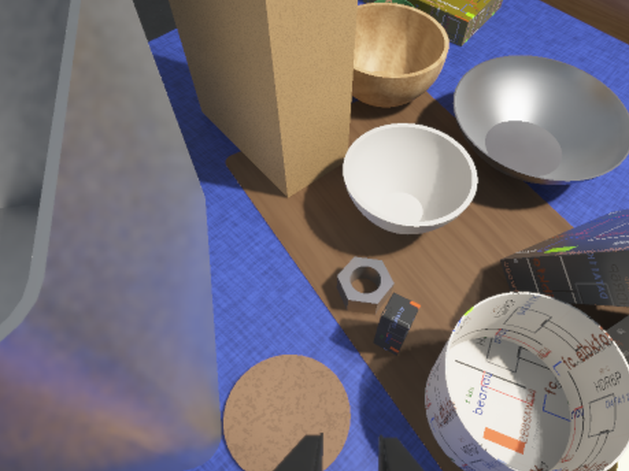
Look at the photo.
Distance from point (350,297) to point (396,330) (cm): 5.1 centimetres
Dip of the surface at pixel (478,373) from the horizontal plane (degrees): 0 degrees
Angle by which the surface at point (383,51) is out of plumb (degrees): 40 degrees
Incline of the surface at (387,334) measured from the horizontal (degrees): 90 degrees
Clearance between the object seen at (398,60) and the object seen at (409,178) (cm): 5.3 centimetres
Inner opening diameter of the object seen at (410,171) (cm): 9.9 centimetres
